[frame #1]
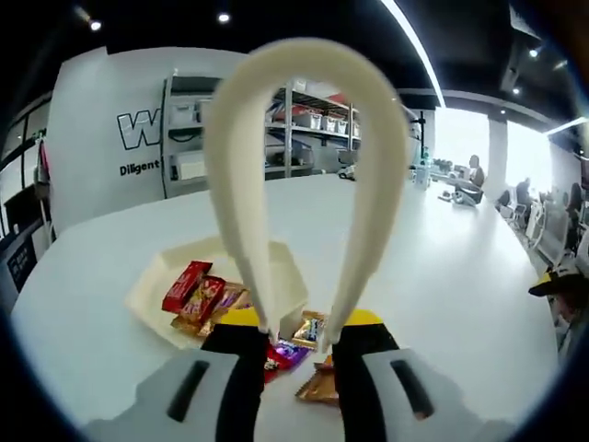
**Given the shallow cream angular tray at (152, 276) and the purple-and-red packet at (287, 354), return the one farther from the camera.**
the shallow cream angular tray

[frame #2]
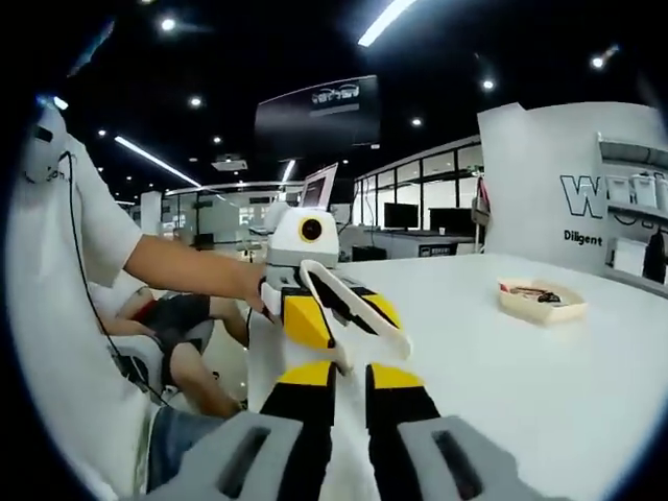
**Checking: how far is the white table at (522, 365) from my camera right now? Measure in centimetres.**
approximately 16.3 centimeters

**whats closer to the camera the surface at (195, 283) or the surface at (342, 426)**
the surface at (342, 426)

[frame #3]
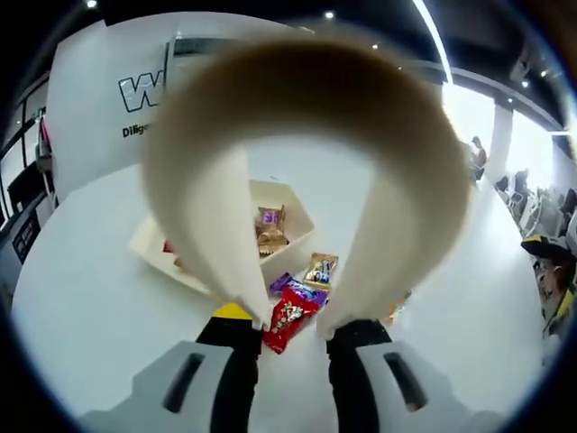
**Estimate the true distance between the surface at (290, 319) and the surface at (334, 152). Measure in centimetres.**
approximately 60.1 centimeters

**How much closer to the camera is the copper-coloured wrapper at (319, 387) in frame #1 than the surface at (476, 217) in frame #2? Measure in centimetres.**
207.8 centimeters

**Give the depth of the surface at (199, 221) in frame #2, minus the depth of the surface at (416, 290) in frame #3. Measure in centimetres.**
419.2 centimeters

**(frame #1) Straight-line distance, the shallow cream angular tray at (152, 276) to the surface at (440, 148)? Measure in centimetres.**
approximately 537.0 centimeters

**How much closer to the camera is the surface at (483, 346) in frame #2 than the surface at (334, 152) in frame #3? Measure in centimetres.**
40.4 centimeters

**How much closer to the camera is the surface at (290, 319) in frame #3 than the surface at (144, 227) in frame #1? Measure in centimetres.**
27.5 centimeters

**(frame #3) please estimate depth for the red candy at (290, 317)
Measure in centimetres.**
approximately 12.1 centimeters

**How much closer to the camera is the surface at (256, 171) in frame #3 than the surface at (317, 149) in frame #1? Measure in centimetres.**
220.3 centimeters

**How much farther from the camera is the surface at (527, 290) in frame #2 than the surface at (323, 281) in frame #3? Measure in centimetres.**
18.7 centimeters

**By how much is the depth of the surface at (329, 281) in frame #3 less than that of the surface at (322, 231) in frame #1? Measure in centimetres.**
23.2 centimeters

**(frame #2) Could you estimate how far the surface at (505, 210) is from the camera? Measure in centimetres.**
approximately 205.6 centimeters

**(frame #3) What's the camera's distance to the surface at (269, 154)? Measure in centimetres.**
approximately 55.6 centimeters

